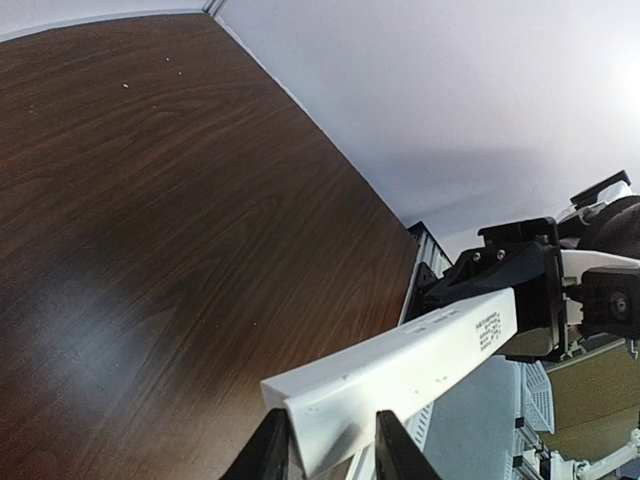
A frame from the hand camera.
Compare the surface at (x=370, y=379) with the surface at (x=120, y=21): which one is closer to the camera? The surface at (x=370, y=379)
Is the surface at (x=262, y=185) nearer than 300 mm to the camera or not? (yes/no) No
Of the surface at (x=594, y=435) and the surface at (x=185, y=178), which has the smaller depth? The surface at (x=185, y=178)
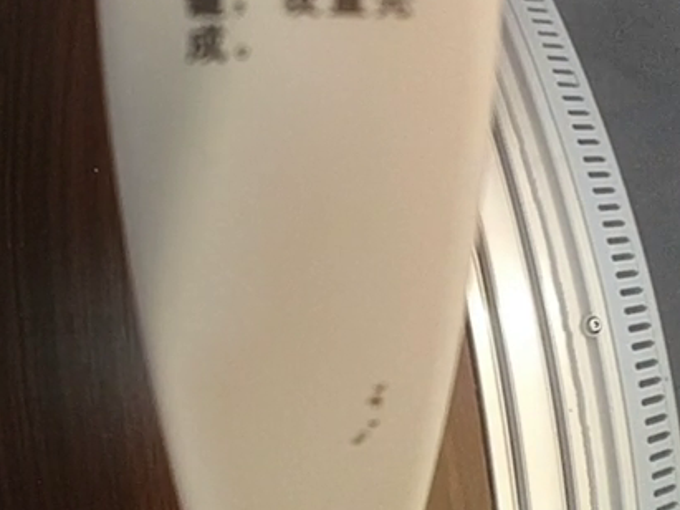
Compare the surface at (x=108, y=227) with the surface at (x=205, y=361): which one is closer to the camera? The surface at (x=205, y=361)
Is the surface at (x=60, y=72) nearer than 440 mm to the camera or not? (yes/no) Yes
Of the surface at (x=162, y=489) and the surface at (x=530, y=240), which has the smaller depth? The surface at (x=162, y=489)
